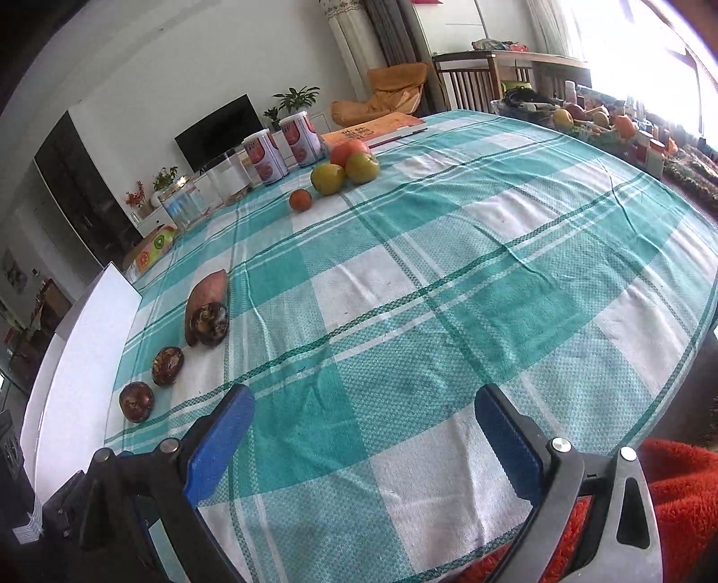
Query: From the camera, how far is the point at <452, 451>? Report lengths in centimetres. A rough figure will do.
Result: It's roughly 13 cm from the lens.
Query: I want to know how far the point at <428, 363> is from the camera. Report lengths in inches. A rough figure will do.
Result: The camera is 6 in from the point at <428, 363>.
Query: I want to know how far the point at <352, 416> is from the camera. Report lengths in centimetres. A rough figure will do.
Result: Looks like 16 cm.
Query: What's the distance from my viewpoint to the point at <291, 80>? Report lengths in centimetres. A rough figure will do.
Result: Estimated at 198 cm.
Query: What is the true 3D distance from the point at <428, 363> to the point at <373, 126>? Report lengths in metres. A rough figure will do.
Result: 0.56 m or so.
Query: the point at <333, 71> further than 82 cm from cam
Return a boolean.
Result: True
